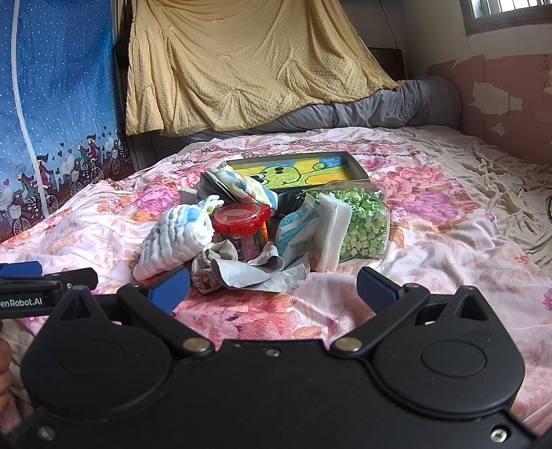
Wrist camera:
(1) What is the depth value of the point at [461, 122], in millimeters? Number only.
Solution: 1102
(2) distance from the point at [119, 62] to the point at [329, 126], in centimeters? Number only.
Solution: 141.3
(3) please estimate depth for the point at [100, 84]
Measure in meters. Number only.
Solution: 1.032
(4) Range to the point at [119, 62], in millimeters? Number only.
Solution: 1175
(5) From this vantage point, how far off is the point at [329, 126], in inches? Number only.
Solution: 51.7
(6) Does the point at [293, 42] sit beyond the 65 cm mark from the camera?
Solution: yes
